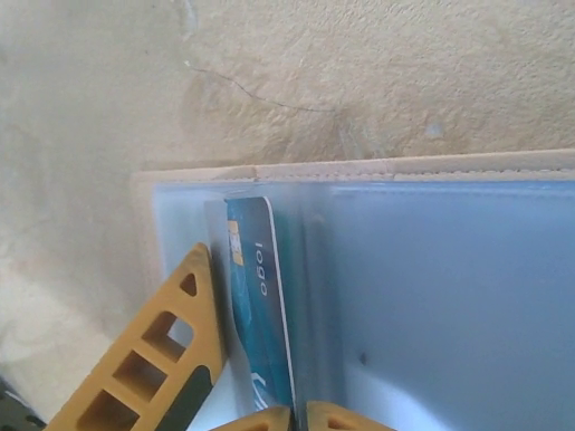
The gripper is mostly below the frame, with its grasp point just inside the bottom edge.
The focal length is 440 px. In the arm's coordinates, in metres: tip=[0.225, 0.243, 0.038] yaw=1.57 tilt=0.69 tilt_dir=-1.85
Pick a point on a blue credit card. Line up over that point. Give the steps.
Blue credit card: pixel (260, 302)
Where the gripper would land: (362, 374)
Offset right in the picture ≈ -0.015 m
Offset up in the picture ≈ 0.023 m
Picture right, in the arm's axes = (cos(yaw), sin(yaw)) = (cos(1.57), sin(1.57)) = (0.001, 1.000)
Picture up, in the arm's axes = (-sin(yaw), cos(yaw)) = (-1.000, 0.001)
Move = offset right × picture right + offset up × picture up = -0.015 × (0.001, 1.000) + 0.023 × (-1.000, 0.001) = (-0.023, -0.015) m
Target = tip + move = (0.225, 0.243) + (-0.023, -0.015) = (0.202, 0.228) m
Length of the move = √((-0.023)² + (-0.015)²) = 0.027 m
Lined up to begin with (within 0.02 m)? 0.027 ≥ 0.02, so no
